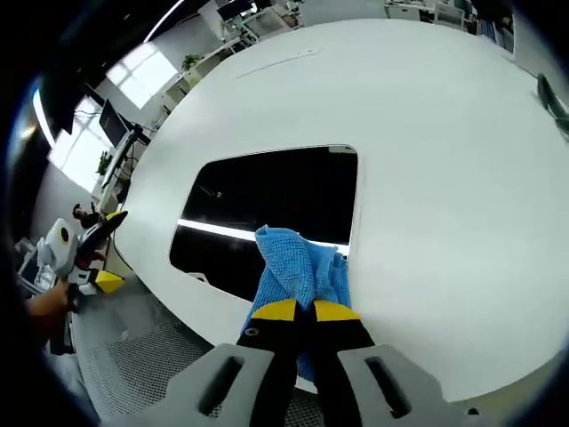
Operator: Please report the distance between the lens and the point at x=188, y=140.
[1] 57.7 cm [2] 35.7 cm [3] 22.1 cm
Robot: 2
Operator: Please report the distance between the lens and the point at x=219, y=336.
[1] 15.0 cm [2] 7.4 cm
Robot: 1
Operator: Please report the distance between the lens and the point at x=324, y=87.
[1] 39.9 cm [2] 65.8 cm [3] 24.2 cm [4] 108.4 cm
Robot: 3
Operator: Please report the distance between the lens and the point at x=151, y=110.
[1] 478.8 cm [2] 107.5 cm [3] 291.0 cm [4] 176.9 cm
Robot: 3
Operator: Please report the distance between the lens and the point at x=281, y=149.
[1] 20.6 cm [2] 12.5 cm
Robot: 1
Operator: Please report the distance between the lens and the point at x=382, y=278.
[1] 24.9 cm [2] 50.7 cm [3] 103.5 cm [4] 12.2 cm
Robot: 4
